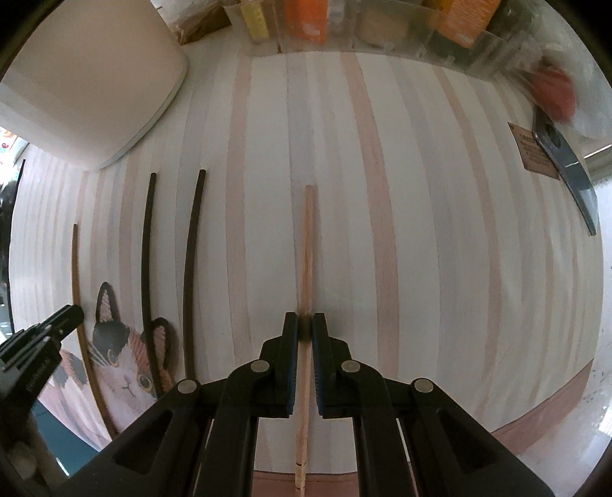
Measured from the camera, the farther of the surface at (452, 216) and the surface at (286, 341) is the surface at (452, 216).
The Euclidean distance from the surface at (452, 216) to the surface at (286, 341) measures 0.13m.
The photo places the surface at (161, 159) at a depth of 0.15m.
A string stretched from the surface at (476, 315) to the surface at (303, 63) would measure 0.24m.
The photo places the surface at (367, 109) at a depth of 0.14m.
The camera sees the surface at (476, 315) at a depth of 0.13m.
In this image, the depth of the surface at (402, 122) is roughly 0.14m.
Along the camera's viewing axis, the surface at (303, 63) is 0.15m out.
